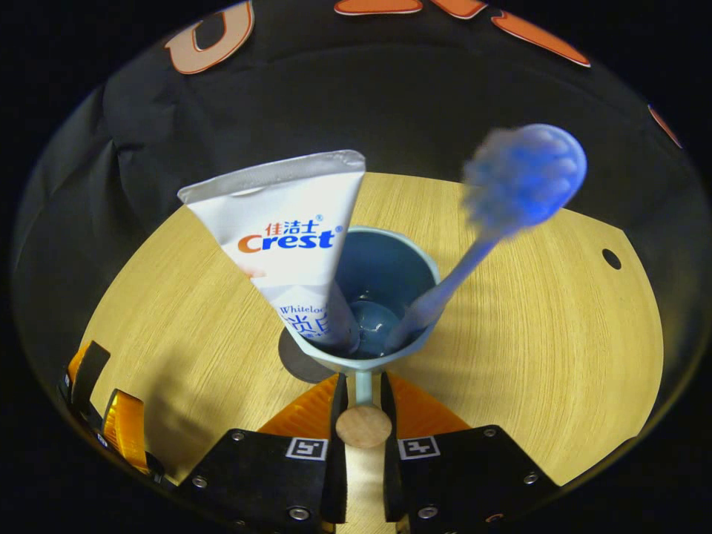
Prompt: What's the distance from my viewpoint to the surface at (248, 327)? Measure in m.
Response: 0.227 m.

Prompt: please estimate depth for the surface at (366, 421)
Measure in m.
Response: 0.075 m.

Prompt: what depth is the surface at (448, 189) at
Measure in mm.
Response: 385 mm.

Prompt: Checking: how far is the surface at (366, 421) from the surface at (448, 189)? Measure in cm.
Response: 41.1 cm.

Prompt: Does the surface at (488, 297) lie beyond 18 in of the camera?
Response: No.

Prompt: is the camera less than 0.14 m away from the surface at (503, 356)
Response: No.

